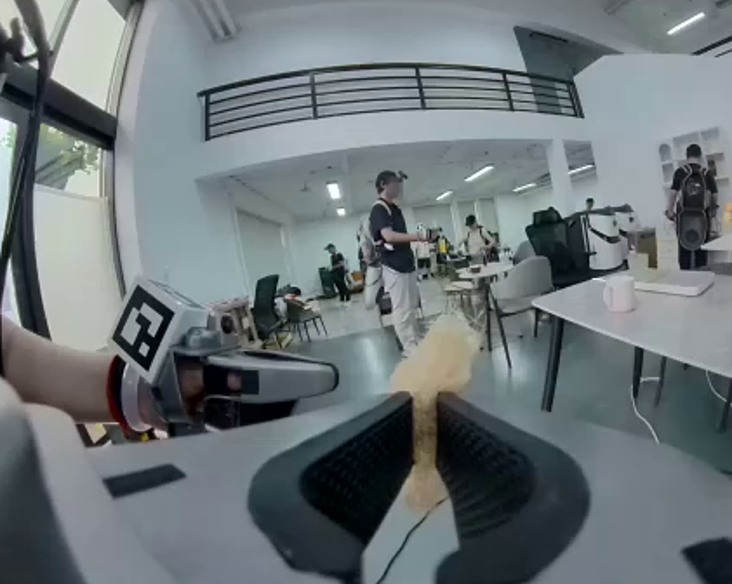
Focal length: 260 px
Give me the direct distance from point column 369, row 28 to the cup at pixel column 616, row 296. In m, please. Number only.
4.4

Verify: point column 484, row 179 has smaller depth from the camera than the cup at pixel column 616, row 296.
No.

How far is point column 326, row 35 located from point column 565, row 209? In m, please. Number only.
4.4

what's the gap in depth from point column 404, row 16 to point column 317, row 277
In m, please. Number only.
2.4

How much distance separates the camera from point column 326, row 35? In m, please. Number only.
2.7

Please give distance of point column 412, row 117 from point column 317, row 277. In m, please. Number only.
3.3

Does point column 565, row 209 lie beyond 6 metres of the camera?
No.

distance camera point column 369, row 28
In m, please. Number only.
2.7

